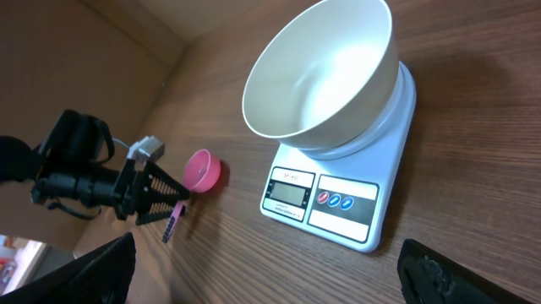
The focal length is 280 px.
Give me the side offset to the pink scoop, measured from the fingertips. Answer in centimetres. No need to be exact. Left: 12 cm
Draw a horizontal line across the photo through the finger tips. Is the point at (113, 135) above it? Yes
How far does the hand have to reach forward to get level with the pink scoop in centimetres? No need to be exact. 35 cm
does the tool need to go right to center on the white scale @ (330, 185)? Yes
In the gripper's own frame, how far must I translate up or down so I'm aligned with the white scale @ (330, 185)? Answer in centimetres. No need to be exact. Down: 8 cm
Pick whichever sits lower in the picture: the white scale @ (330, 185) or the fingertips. The fingertips
